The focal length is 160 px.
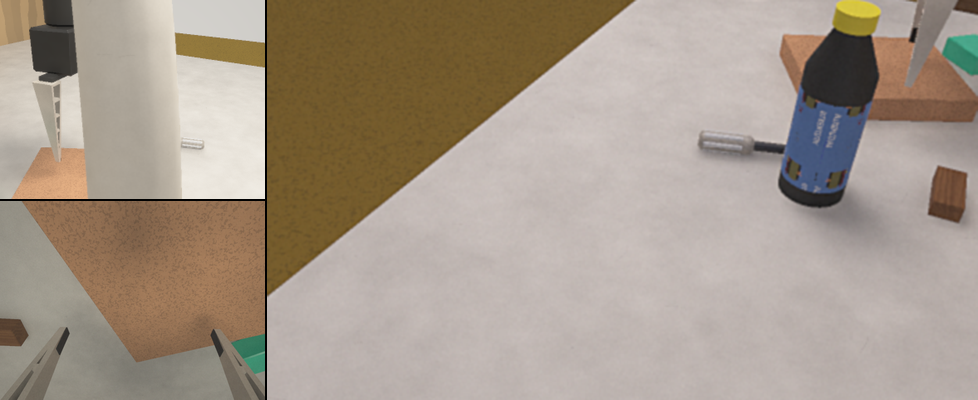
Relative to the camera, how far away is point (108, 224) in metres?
0.09

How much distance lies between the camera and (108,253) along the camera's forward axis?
0.10 m

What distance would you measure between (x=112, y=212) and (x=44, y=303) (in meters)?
0.11

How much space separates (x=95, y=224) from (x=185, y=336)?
108 mm

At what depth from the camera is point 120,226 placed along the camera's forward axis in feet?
0.28

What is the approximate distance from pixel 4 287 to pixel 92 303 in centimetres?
7.2

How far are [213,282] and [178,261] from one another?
29 millimetres

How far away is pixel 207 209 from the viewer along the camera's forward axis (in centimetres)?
8.0

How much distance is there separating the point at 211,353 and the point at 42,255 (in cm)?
19.8

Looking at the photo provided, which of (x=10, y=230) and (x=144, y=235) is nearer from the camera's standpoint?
(x=144, y=235)

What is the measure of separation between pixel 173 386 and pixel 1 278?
24.7 centimetres

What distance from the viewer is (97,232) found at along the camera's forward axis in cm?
8.9

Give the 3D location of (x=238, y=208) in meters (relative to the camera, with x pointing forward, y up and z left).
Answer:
(0.079, 0.046, -0.053)

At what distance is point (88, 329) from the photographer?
0.566 ft

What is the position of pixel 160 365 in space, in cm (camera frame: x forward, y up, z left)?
(20.9, -8.3, -3.7)

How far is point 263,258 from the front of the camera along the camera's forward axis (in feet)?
0.30

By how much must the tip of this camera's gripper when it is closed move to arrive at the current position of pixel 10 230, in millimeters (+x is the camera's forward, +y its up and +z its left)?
(13, 66, 87)

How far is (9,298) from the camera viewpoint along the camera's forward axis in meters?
0.15

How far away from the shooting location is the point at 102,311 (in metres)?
0.12

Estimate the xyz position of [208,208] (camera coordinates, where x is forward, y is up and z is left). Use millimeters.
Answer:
(79, 45, -38)

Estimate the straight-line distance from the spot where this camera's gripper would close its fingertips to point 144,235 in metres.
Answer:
0.06
